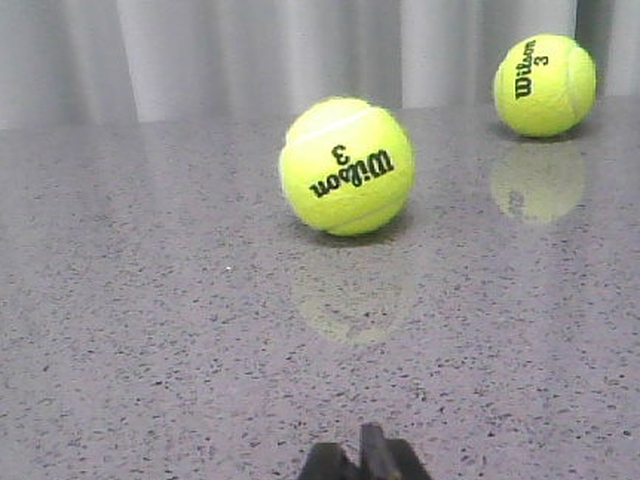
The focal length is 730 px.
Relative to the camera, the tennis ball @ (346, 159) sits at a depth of 34.2 cm.
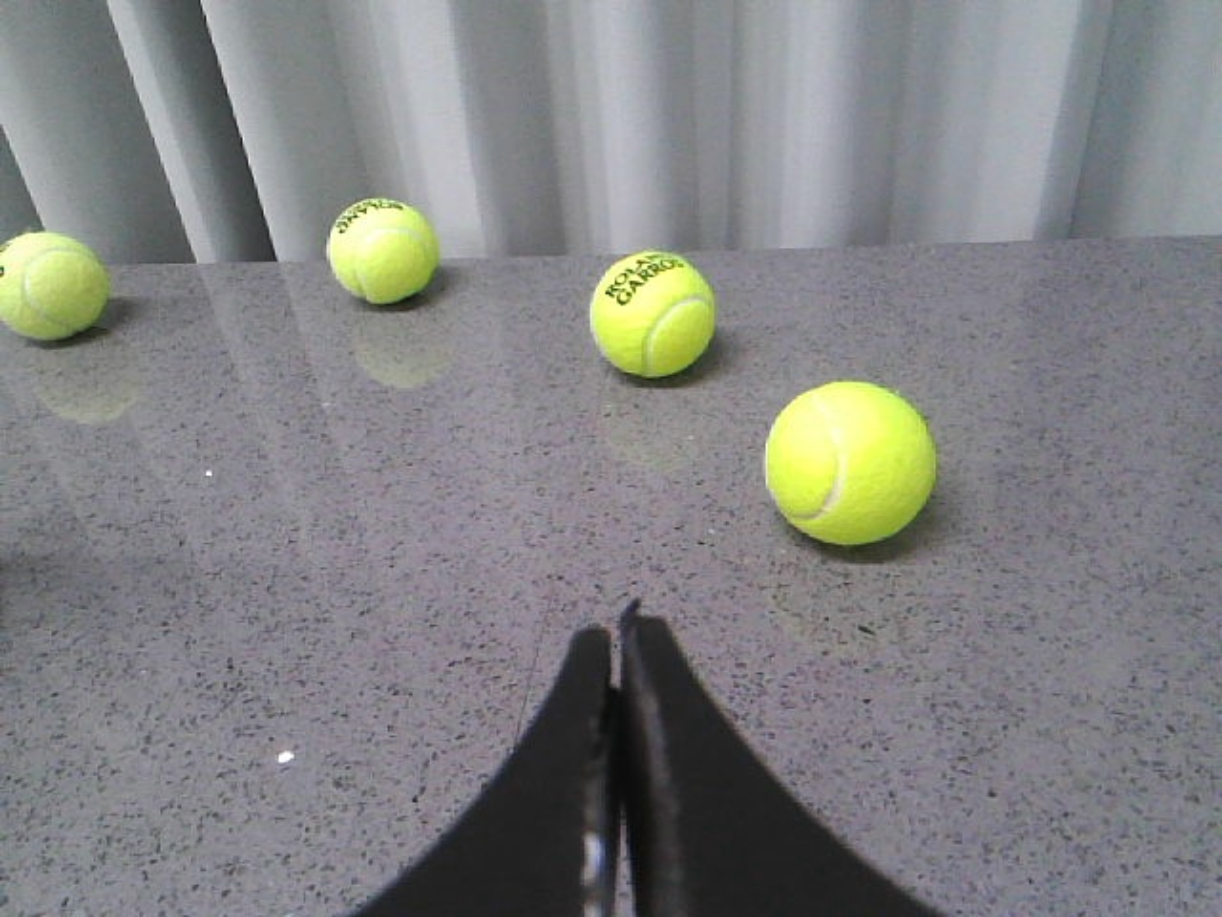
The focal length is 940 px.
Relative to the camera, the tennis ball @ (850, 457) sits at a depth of 35.7 cm.
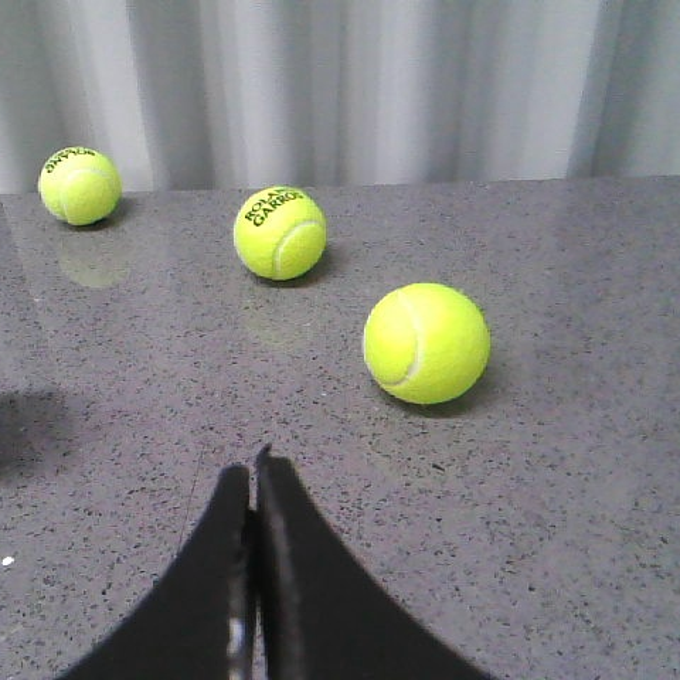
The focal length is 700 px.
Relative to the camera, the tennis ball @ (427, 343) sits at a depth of 35.8 cm.
